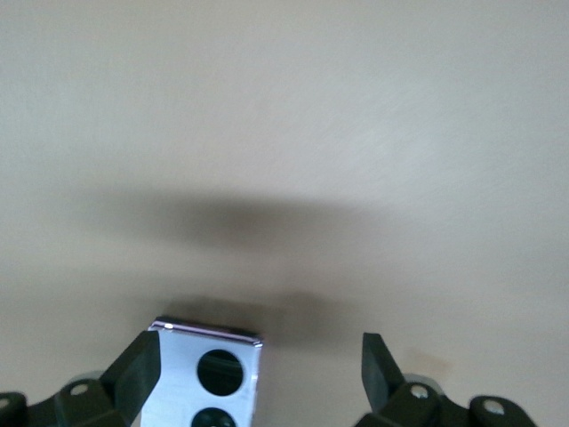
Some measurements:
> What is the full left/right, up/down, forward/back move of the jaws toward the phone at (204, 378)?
40 mm left, 49 mm down and 46 mm forward in the hand's frame.
